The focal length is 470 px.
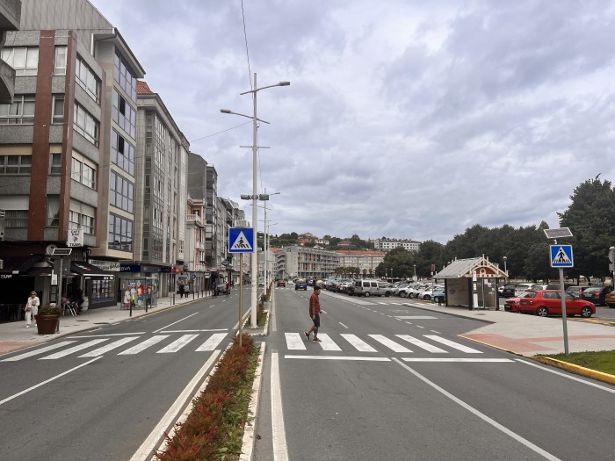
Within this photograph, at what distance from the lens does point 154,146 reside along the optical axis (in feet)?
152

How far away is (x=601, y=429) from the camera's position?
20.8 feet

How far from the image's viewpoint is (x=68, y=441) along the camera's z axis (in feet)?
19.5

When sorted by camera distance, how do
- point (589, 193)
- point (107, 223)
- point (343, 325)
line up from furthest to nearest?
point (589, 193)
point (107, 223)
point (343, 325)

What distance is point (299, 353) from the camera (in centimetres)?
1275

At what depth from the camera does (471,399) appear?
7918mm

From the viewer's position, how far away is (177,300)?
4475cm

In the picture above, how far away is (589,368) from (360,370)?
491cm

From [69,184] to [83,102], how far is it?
5.54m

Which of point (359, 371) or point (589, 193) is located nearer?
point (359, 371)

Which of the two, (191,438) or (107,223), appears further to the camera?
(107,223)

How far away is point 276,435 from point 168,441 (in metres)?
1.75

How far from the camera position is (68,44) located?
2784 cm

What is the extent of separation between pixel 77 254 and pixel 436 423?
29.0 m

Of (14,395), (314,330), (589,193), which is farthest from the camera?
(589,193)

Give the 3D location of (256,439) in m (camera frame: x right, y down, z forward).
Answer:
(-0.63, 2.59, 5.88)

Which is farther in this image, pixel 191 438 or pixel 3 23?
pixel 3 23

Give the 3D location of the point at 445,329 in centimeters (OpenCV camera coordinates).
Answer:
(569, 408, 1953)

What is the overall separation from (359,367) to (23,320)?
21428 millimetres

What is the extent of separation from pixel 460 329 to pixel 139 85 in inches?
1697

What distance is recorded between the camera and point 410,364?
36.8 feet

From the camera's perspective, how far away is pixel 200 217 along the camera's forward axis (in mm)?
71938

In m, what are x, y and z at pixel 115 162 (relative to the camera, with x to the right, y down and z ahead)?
(-14.10, -5.03, 34.88)
